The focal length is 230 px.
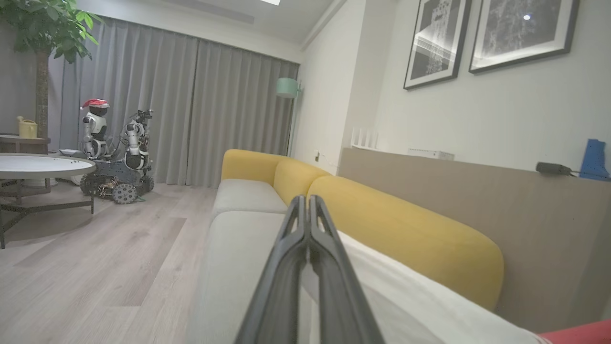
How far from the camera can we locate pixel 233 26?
3178mm

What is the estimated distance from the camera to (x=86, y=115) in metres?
2.59

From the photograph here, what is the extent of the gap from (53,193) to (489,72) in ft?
11.76

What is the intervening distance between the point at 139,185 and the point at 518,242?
306.1cm

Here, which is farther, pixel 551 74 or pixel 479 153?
pixel 479 153

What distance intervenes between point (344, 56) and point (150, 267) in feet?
7.07

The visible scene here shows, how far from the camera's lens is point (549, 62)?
2.847 ft

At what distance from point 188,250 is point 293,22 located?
288.7 cm

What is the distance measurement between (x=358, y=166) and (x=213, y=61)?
108.78 inches

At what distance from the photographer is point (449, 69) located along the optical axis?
1.28 metres

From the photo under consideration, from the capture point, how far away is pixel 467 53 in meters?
1.21

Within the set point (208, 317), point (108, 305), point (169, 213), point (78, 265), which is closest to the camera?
point (208, 317)

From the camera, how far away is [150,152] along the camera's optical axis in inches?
123.95

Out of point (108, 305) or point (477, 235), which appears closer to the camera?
point (477, 235)

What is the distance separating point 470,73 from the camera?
1.20 m

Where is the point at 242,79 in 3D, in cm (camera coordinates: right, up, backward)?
(-91.3, 150.4, -336.9)

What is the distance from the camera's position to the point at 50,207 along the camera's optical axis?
1.64 m

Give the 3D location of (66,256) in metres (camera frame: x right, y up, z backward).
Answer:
(-1.390, -0.430, -1.285)

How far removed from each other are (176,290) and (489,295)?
1353mm

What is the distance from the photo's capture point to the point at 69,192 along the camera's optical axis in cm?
226.4

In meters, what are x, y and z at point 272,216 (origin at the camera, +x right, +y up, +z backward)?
(-0.218, -0.219, -1.528)

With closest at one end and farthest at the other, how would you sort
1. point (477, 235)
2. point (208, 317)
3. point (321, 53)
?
point (208, 317)
point (477, 235)
point (321, 53)

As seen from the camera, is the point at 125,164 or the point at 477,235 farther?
the point at 125,164
